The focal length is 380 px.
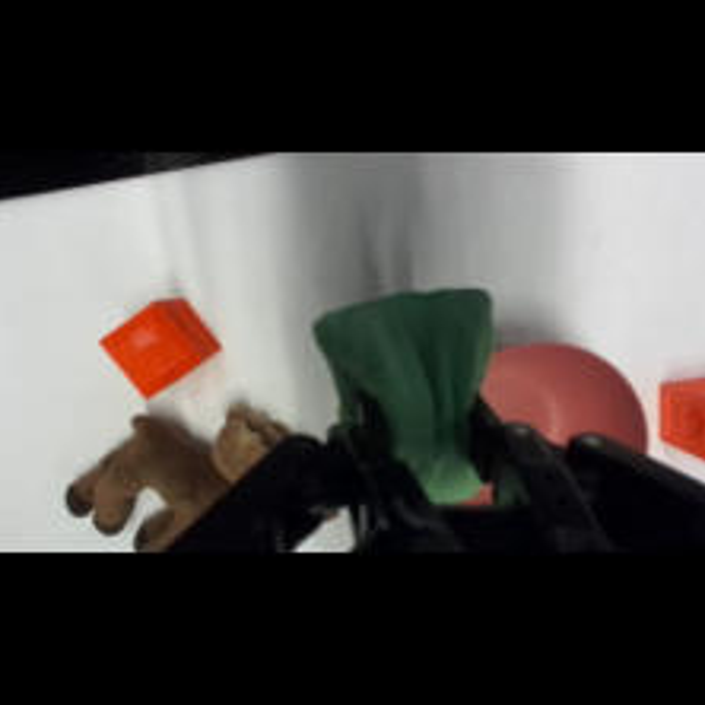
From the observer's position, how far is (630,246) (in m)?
0.330

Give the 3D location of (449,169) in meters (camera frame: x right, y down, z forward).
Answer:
(0.080, -0.151, 0.318)

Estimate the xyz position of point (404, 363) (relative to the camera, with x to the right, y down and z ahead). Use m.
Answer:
(0.019, 0.004, 0.142)

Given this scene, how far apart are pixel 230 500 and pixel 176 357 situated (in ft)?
0.745

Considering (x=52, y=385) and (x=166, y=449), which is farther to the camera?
(x=52, y=385)

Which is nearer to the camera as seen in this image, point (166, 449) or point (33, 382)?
point (166, 449)

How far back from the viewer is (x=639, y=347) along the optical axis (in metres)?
0.345

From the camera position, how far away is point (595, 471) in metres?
0.110

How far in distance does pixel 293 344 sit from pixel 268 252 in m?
0.081

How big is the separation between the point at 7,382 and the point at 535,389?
1.541 ft

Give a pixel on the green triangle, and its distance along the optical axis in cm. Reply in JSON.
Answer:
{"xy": [414, 376], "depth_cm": 14.1}

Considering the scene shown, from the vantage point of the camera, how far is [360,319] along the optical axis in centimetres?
15.2

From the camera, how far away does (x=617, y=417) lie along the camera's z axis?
0.311m

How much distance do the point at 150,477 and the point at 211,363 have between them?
4.07 inches

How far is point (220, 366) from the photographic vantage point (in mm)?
342

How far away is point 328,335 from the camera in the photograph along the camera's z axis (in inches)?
6.12

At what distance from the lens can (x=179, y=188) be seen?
1.037 feet
